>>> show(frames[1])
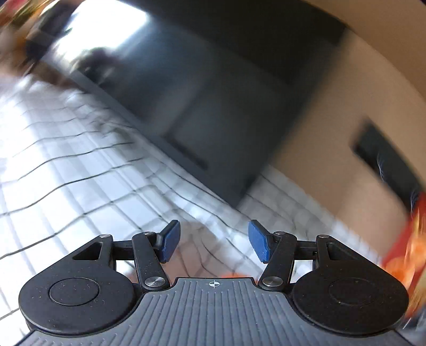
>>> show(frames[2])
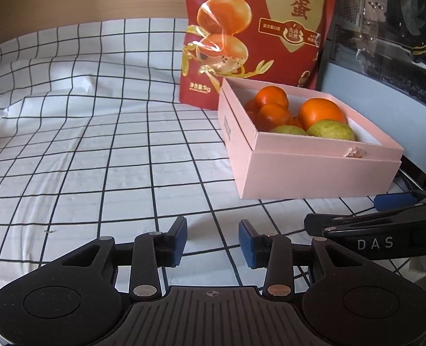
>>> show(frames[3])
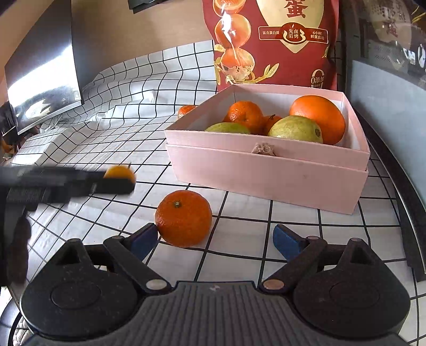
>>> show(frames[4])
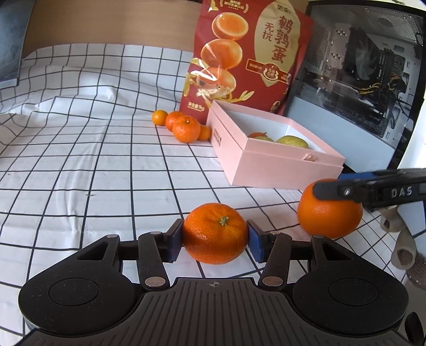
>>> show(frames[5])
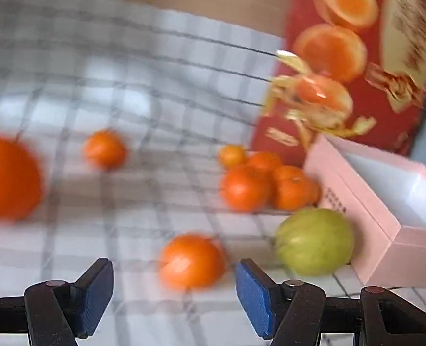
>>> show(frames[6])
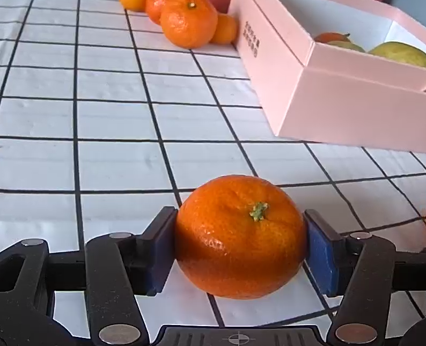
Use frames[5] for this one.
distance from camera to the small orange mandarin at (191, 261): 0.231m
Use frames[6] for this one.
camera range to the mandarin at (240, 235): 0.125m
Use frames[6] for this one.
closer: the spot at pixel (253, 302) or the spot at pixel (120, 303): The spot at pixel (120, 303)
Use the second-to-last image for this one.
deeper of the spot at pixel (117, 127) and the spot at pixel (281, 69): The spot at pixel (281, 69)
